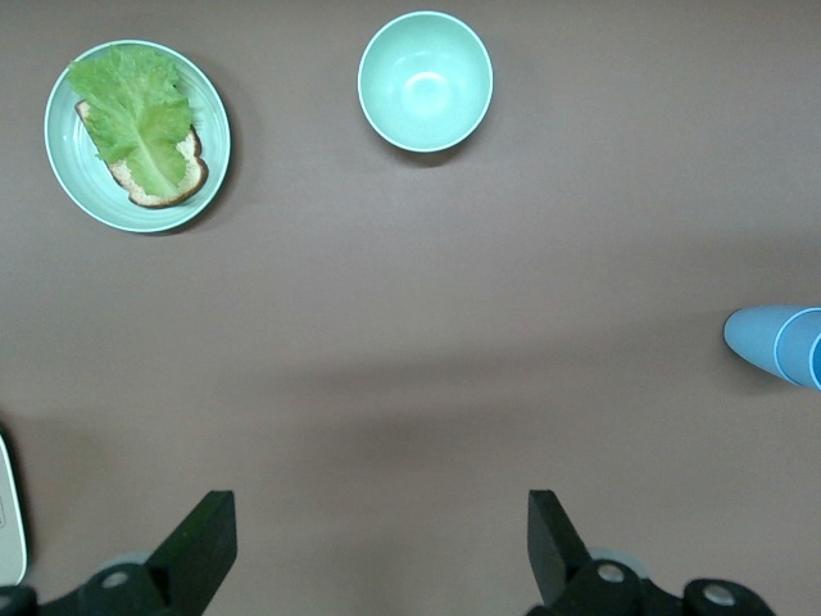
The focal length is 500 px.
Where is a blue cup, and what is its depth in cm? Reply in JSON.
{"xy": [776, 339], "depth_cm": 49.0}
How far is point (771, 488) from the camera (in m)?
0.61
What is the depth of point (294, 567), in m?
0.63
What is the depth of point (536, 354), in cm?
58.8
